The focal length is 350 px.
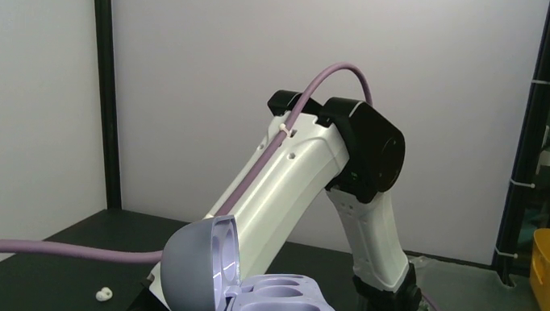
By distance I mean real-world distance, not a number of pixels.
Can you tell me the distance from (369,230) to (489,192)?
20.10 inches

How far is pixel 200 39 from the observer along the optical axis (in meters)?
0.862

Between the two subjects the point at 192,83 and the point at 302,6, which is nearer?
the point at 302,6

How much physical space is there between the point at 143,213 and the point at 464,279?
2.777 feet

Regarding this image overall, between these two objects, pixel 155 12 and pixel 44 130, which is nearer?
pixel 44 130

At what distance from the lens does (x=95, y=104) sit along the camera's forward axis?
0.938m

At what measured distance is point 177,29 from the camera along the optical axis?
0.873m

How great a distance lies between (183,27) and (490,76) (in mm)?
706

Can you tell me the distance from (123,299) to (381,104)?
64.3 centimetres

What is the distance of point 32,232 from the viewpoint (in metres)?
0.811

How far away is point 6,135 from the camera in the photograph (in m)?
0.723

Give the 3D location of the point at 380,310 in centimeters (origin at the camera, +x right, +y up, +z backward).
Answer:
(15.1, -22.2, -50.3)

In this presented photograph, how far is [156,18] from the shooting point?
88.3 centimetres

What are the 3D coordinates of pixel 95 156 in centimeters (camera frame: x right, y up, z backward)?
(-49.1, -0.3, -96.4)

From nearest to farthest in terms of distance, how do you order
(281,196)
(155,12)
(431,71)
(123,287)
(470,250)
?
(281,196) < (123,287) < (431,71) < (470,250) < (155,12)

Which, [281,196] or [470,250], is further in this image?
[470,250]

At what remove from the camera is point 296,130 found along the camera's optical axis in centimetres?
28.6

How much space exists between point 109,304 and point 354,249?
0.446 m

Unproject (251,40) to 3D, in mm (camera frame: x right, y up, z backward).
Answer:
(-56, 272, -826)

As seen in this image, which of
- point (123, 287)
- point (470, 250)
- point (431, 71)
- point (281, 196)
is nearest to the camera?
point (281, 196)

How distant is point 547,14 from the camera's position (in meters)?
0.644

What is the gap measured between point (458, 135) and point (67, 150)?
91.9cm

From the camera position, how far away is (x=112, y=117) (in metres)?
0.970
